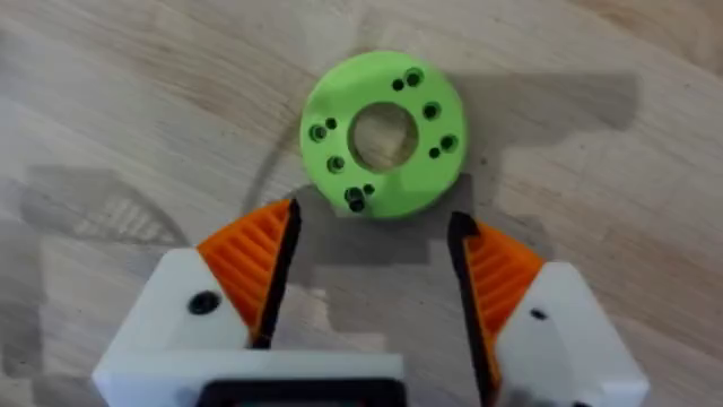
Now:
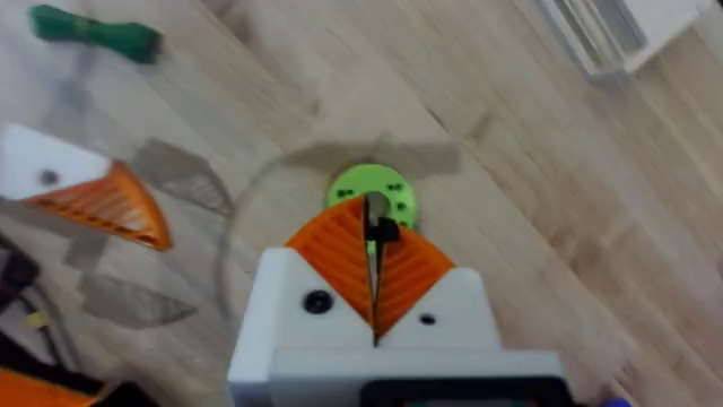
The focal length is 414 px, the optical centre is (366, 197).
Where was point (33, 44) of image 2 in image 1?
out of view
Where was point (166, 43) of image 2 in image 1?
out of view
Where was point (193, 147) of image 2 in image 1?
[89, 159]
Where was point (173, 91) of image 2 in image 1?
[26, 85]
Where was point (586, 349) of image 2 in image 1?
out of view
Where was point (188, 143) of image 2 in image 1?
[79, 155]
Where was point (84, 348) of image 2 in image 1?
out of view
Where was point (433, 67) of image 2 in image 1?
out of view
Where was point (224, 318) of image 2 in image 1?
hidden
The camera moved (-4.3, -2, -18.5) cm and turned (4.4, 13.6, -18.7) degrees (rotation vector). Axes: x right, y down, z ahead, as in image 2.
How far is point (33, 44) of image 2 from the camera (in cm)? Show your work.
In image 1: out of view, so can't triangulate
Depth ≈ 36.6 cm
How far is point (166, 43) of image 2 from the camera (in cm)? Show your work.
In image 1: out of view, so can't triangulate
Depth ≈ 38.0 cm
